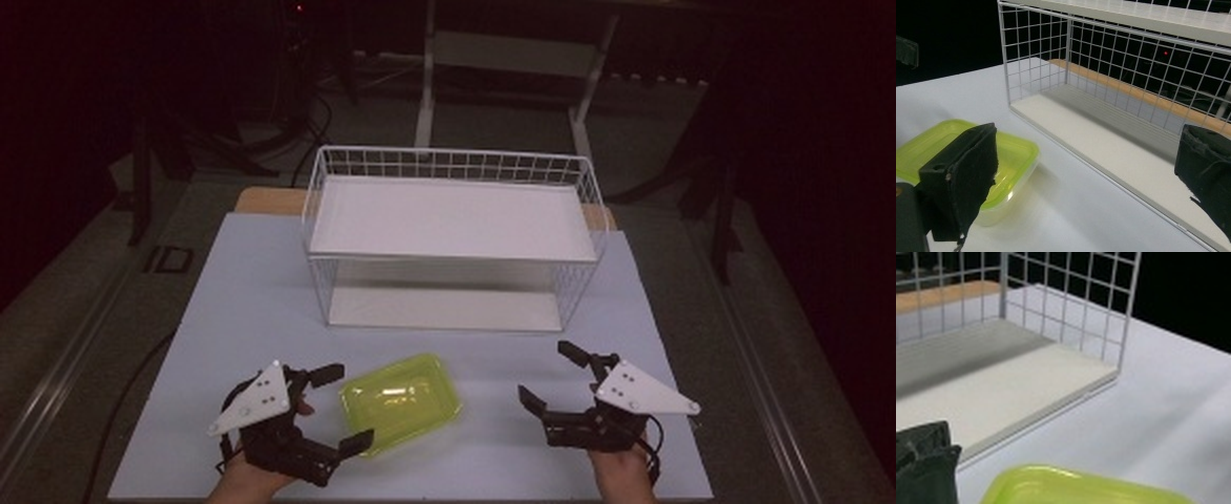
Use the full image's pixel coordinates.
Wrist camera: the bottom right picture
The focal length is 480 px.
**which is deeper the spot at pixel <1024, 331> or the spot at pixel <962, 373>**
I think the spot at pixel <1024, 331>.

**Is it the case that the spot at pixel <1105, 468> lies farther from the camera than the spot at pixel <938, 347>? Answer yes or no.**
No.

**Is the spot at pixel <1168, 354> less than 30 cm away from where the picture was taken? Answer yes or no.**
No.

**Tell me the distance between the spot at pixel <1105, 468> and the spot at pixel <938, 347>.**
I'd say 20.6 cm.

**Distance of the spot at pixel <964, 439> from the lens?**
Looks like 33.5 cm.

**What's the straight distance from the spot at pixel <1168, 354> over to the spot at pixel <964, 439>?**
29.1 cm or so.

